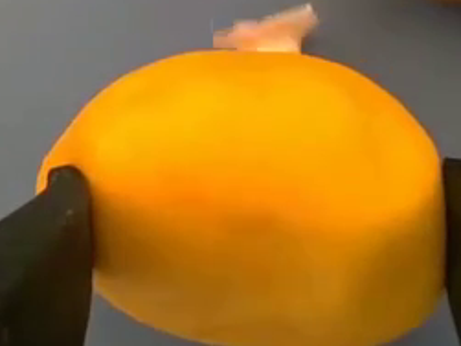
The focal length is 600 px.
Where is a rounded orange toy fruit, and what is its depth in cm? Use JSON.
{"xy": [258, 201], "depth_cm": 9.3}
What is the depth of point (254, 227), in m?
0.093
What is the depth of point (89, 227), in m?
0.090
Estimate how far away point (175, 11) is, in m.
0.168
